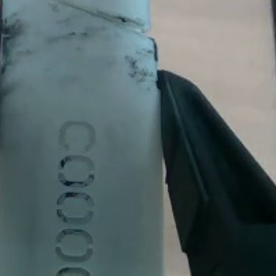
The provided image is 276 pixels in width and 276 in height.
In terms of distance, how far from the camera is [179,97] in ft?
0.39

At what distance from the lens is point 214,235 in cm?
9.0

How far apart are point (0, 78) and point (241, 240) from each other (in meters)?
0.07

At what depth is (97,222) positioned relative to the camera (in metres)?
0.11

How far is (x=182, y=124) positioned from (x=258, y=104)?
305mm

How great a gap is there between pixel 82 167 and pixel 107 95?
0.065 feet

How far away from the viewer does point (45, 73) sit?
0.378 ft

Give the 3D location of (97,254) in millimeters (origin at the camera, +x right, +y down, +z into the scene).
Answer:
(-10, 27, 111)

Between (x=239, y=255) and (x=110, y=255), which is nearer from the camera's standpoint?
(x=239, y=255)

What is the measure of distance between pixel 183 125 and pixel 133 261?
0.04m

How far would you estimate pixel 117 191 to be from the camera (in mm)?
114

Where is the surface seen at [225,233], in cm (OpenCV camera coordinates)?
(1.5, 1.7, 8.6)

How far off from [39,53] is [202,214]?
0.188ft

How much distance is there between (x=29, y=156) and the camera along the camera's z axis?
0.362 ft

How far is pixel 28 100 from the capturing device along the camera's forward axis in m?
0.11

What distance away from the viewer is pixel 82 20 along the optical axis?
0.12 m

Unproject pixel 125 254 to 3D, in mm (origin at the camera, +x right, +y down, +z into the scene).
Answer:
(-4, 28, 113)

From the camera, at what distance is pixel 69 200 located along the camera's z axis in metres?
0.11

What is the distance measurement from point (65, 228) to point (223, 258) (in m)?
0.04

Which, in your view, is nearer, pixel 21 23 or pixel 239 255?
pixel 239 255
